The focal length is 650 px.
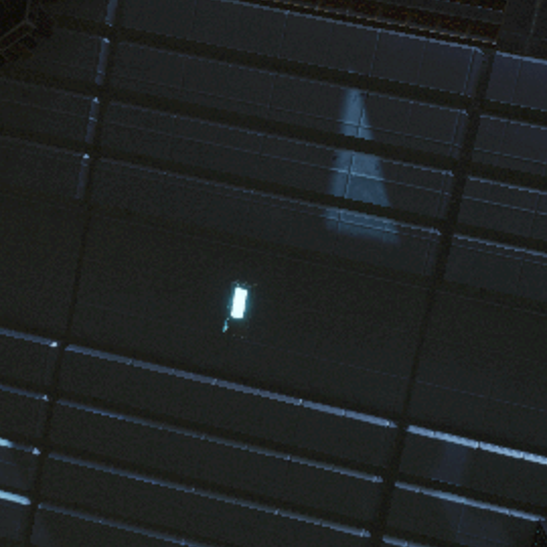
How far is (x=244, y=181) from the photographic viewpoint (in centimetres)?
1147

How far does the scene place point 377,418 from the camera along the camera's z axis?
33.9 ft

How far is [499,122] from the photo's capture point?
10384mm

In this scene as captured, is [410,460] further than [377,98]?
No

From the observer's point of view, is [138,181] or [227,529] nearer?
[227,529]

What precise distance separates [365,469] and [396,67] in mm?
6416

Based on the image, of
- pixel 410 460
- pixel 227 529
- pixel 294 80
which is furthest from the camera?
pixel 294 80

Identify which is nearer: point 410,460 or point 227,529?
point 410,460

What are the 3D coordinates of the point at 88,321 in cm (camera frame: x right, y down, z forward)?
(-309, 95, 1208)

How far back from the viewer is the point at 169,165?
11.9 meters

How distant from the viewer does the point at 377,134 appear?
10.9m

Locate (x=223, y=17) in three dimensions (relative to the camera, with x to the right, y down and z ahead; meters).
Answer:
(-0.62, -3.88, 11.84)

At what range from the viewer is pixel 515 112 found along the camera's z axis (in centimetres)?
1041

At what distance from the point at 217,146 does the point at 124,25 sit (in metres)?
2.46

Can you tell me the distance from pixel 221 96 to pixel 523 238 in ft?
17.6

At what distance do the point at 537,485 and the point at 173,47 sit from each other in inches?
367

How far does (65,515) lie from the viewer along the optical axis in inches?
453

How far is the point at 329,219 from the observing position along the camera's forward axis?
1093 centimetres

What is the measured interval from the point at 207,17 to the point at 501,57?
4722mm

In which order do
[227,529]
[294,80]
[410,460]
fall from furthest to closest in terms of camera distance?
[294,80]
[227,529]
[410,460]

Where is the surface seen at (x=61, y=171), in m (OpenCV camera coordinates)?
(-3.35, -1.50, 12.29)

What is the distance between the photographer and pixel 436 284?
10.7 meters

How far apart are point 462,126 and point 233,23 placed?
4.02 meters
